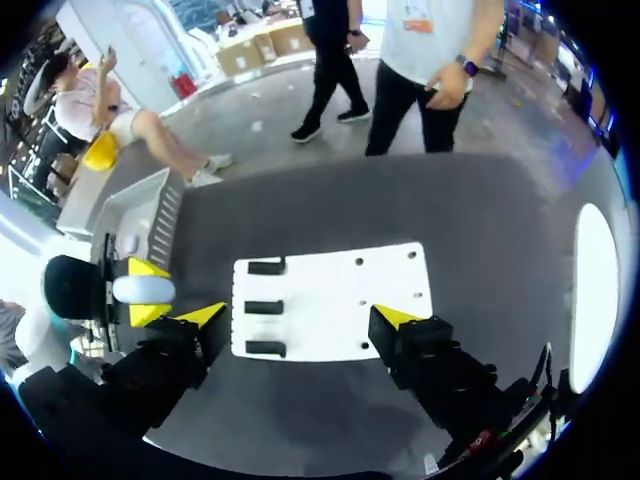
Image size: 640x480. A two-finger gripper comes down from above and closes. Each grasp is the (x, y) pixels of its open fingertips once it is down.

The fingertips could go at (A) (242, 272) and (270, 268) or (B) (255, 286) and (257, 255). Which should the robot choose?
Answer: B

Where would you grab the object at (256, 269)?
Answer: [[271, 257], [271, 282]]

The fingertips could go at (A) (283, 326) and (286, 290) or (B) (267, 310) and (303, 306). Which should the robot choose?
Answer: A

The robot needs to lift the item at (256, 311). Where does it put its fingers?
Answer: [[267, 322], [268, 294]]

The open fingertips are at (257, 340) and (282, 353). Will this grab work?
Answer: No

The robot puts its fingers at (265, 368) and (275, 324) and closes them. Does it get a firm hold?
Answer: Yes

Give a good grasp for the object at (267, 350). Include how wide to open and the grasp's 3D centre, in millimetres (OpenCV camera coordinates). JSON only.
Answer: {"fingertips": [[268, 360], [270, 333]], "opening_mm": 42, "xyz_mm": [-54, 162, 268]}

